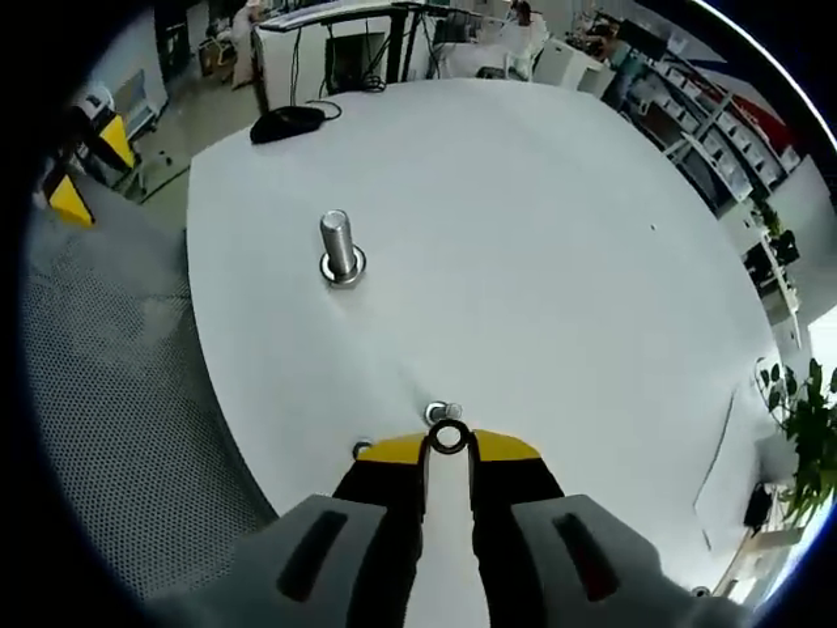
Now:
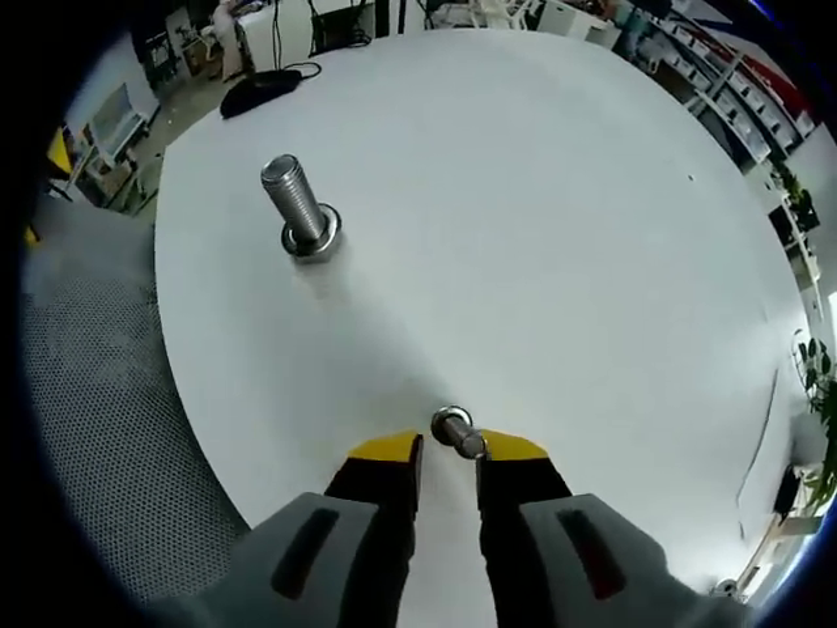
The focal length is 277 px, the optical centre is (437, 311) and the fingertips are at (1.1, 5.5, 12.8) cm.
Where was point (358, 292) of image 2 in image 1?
[375, 314]
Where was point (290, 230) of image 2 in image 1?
[326, 261]
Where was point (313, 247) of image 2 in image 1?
[343, 278]
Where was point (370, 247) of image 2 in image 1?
[386, 277]
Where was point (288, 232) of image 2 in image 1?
[324, 261]
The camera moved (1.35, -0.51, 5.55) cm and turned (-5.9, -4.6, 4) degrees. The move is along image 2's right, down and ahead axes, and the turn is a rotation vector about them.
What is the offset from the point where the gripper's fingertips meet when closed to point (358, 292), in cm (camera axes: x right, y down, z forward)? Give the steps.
Match in image 1: (375, 314)
Lens distortion: small
With the camera's turn undone = (375, 314) rotated by (5.9, 4.6, -4) degrees = (397, 289)
Disparity in x = 397 - 358 = 39 px
Pixels from centre = 397 - 437 = -40 px
Depth = (focal length * move right - pixels from centre * move ahead) / disparity = (277 * 1.35 - (-40) * 5.55) / 39 = (373.95 - (-222)) / 39 = 595.95 / 39 = 15.3 cm
Right of the camera = (x - centre x) * depth / focal length = (358 - 437) * 15.3 / 277 = -4.4 cm
Down from the camera = (y - centre y) * depth / focal length = (292 - 311) * 15.3 / 277 = -1.0 cm
From the fingertips = (right, down, depth) - fingertips = (-4.4, -1.0, 15.3) - (1.1, 5.5, 12.8) = (-5.5, -6.5, 2.5) cm
If I closed now, would that point be between the fingertips? no
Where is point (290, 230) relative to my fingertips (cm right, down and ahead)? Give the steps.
Match in image 1: (326, 261)
Lens distortion: too large to triangulate
Depth by eye ~ 13.7 cm
Right of the camera ~ -8.3 cm
Down from the camera ~ -4.6 cm
From the fingertips = (right, down, depth) - fingertips = (-8.3, -4.6, 13.7) - (1.1, 5.5, 12.8) = (-9.4, -10.1, 0.9) cm
If I closed now, would that point be between the fingertips? no
